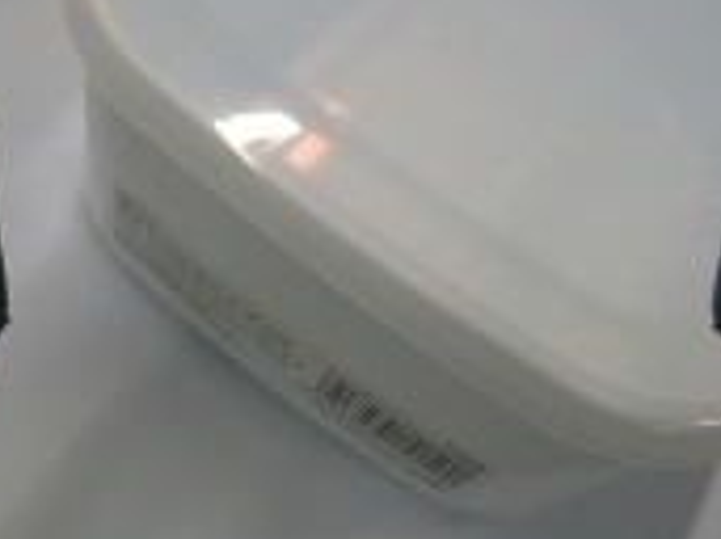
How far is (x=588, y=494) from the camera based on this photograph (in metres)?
0.172

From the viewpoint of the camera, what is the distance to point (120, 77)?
11.2cm

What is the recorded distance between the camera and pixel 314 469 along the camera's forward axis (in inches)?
6.22

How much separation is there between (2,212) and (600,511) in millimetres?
120

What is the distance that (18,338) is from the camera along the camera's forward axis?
152 millimetres

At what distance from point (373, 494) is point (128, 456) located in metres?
0.042

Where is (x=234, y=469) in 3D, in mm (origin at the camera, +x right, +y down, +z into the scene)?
(-21, 33, 154)

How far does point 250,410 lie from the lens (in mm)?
159

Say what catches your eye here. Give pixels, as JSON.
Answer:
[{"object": "box", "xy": [503, 82]}]

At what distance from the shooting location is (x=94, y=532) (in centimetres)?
14.3

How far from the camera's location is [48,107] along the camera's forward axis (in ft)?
0.567

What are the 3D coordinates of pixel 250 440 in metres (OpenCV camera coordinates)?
(-0.019, 0.029, 0.157)

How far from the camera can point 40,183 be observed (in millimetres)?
166
